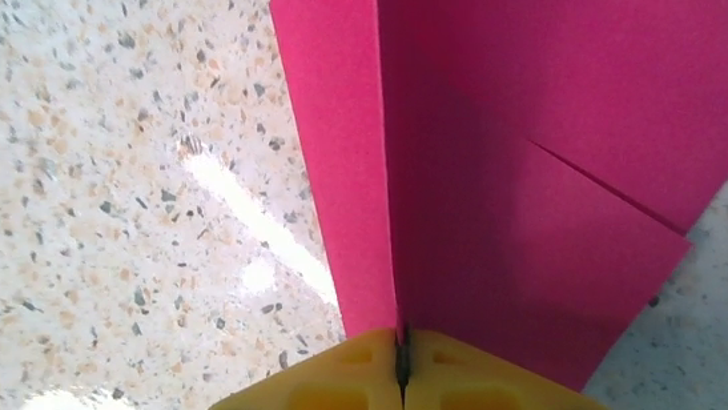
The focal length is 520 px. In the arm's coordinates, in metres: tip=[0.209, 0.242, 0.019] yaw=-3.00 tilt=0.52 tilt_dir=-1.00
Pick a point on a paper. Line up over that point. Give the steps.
Paper: at (533, 76)
Where the gripper would land: (418, 338)
Gap right in the picture ≈ 0.023 m
Gap up in the picture ≈ 0.051 m
Picture right, in the arm's axes = (cos(yaw), sin(yaw)) = (cos(-3.00), sin(-3.00)) = (-0.990, -0.141)
Picture up, in the arm's axes = (-sin(yaw), cos(yaw)) = (0.141, -0.990)
Move = gap right × picture right + gap up × picture up = 0.023 × (-0.990, -0.141) + 0.051 × (0.141, -0.990) = (-0.016, -0.054) m
Goal = tip + move = (0.209, 0.242) + (-0.016, -0.054) = (0.193, 0.188) m
Distance to move = √((-0.016)² + (-0.054)²) = 0.056 m
Lined up before moving (within 0.02 m)? 0.056 ≥ 0.02, so no
